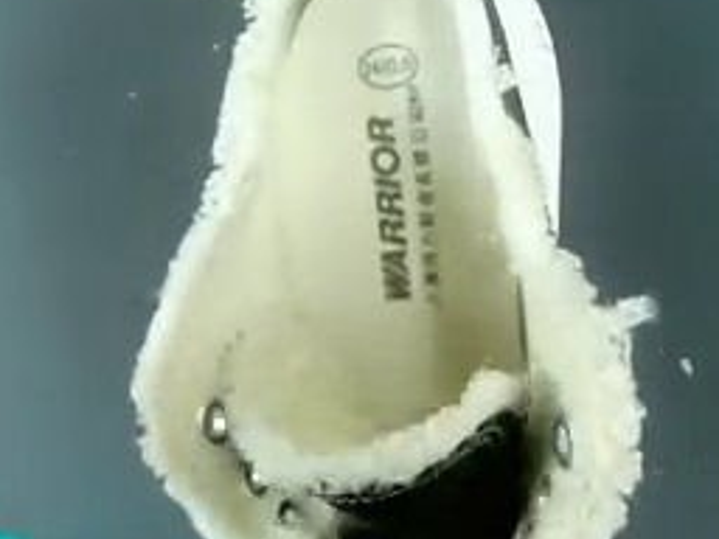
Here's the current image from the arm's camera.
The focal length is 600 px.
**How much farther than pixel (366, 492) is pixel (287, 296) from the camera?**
36 mm

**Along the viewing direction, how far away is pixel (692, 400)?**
161 mm

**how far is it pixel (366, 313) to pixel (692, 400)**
107 mm

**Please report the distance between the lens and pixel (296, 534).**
116 mm

